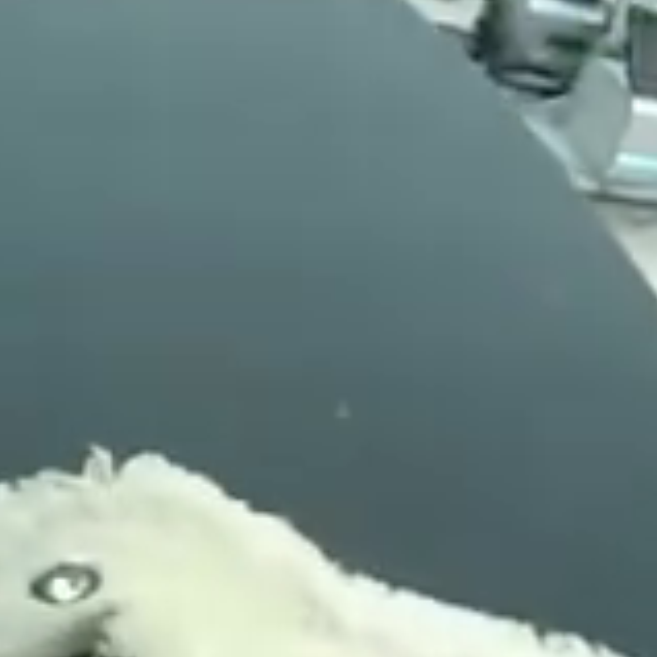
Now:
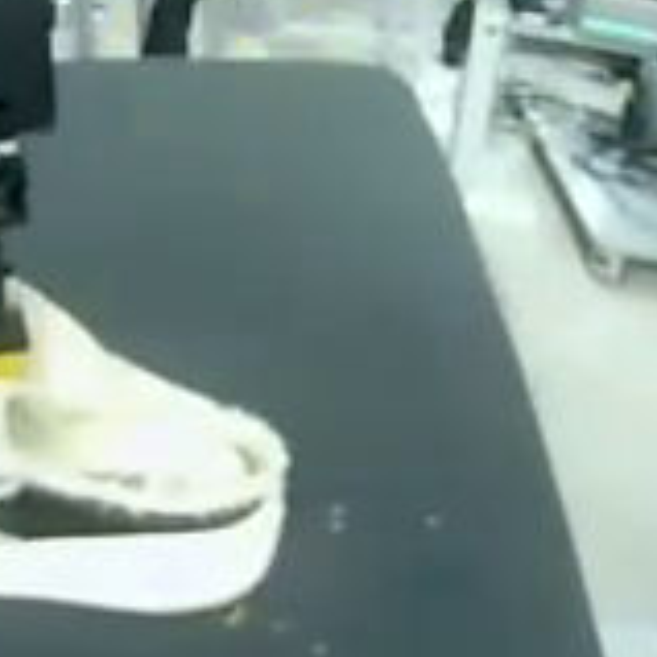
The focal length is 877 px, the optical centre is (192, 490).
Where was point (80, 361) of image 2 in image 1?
[310, 621]
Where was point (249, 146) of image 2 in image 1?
[236, 68]
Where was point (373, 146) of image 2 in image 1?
[400, 70]
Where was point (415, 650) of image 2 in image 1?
out of view
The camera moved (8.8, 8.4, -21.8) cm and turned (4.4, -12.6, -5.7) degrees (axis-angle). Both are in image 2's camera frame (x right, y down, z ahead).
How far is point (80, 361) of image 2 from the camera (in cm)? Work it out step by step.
Same point in image 1: (310, 621)
Lens distortion: small
With the camera's turn undone = (310, 621) rotated by (-4.4, 12.6, 5.7) degrees = (501, 722)
Shift in x = 501 - 80 = 421 px
Pixels from centre = 501 - 192 = 309 px
Depth = (focal length * move right - pixels from centre * move ahead) / shift = (877 * 8.8 - 309 * (-21.8)) / 421 = (7717.6 - (-6736.2)) / 421 = 14453.8 / 421 = 34.3 cm
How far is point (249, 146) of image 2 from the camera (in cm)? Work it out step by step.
Same point in image 1: (236, 68)
Lens distortion: too large to triangulate
Depth ≈ 62.1 cm
